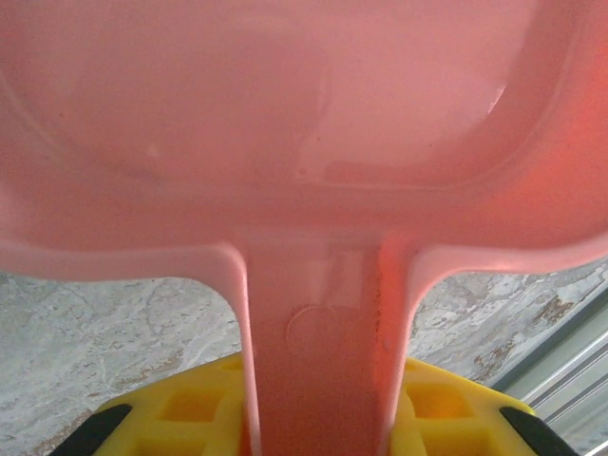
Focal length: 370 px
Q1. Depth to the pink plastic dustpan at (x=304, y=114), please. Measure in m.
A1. 0.083

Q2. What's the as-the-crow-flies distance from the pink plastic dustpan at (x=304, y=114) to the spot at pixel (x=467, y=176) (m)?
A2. 0.039

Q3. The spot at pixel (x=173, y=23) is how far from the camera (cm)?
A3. 7.6

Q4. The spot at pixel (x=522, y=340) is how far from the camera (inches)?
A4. 7.5

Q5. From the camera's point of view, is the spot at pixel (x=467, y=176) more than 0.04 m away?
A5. Yes

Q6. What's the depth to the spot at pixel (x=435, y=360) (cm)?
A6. 18.7

